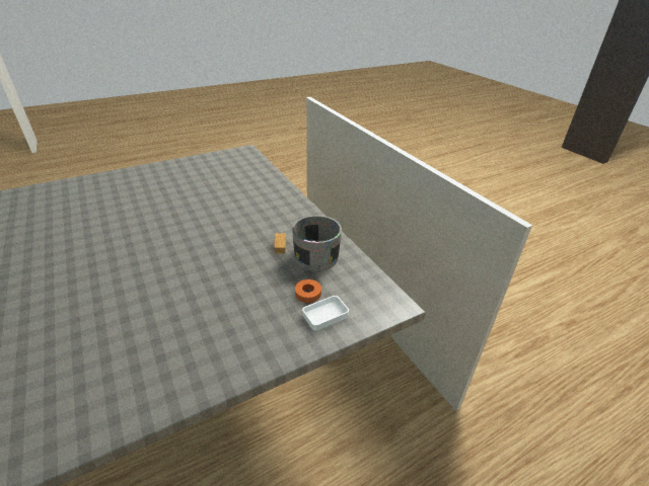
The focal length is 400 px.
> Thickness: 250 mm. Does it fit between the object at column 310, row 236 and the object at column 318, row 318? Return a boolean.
False
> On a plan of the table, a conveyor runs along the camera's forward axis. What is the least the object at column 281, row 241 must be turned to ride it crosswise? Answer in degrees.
86°.
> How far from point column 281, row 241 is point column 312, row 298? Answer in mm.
250 mm.
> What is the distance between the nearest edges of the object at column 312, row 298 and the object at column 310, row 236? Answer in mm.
56 mm.
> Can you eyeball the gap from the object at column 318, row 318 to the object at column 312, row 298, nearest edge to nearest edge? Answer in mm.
21 mm.
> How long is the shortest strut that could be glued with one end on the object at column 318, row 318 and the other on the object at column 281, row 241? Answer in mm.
237 mm.
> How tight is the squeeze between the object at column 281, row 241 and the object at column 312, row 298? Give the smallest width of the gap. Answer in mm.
150 mm.
